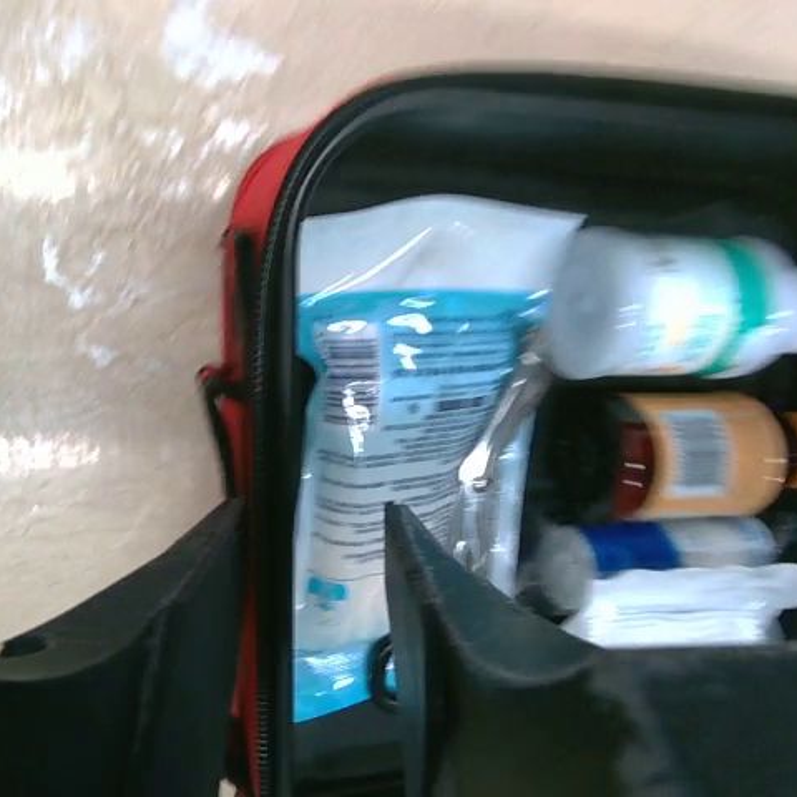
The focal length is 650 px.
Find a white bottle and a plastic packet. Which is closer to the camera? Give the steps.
White bottle: pixel (648, 306), depth: about 18.7 cm
Plastic packet: pixel (684, 605), depth: about 23.2 cm
Comparison: 18.7 < 23.2
Answer: white bottle
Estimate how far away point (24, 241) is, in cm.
18.6
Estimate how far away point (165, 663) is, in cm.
7.8
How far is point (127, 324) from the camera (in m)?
0.199
